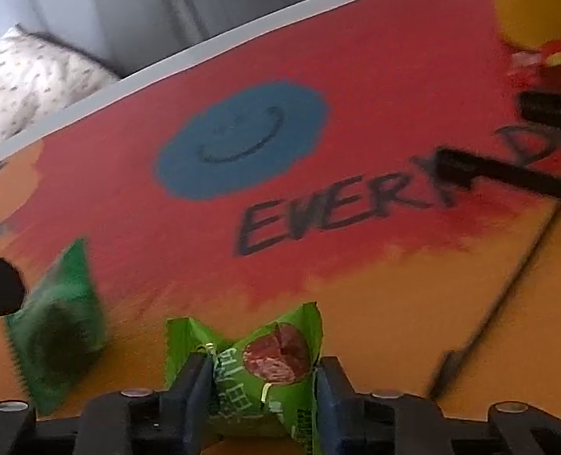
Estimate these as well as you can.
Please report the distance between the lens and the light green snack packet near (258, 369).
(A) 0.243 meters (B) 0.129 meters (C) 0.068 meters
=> (B)
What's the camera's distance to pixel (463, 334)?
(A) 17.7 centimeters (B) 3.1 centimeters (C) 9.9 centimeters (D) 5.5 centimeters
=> (A)
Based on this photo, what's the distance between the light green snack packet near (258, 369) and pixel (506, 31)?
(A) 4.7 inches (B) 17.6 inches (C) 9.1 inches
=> (C)
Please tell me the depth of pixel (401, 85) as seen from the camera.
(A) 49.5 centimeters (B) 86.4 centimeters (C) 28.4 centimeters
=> (C)
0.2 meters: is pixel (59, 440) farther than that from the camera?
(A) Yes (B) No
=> (B)
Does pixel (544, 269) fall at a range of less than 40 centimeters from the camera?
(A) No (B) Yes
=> (B)
